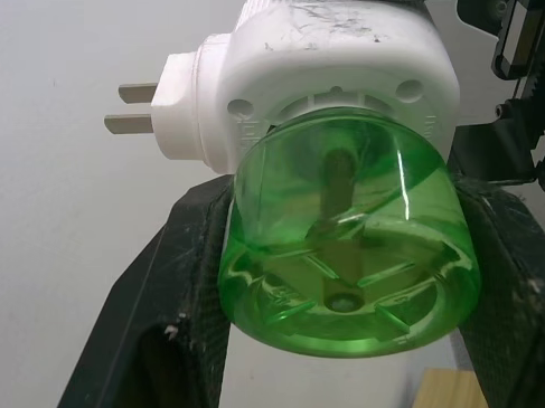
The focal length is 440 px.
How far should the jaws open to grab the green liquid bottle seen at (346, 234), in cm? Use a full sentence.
The estimated width of the green liquid bottle seen at (346, 234) is 3.7 cm.
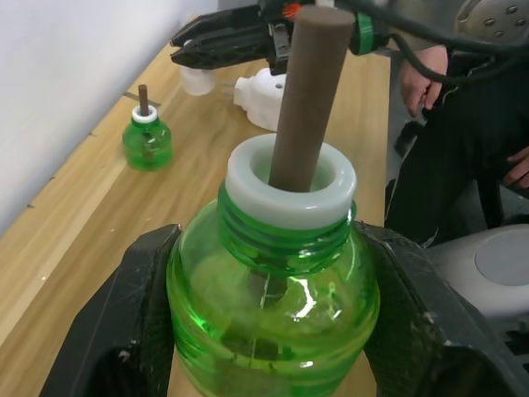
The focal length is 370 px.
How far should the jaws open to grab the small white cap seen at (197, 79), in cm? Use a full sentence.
The estimated width of the small white cap seen at (197, 79) is 2.8 cm.
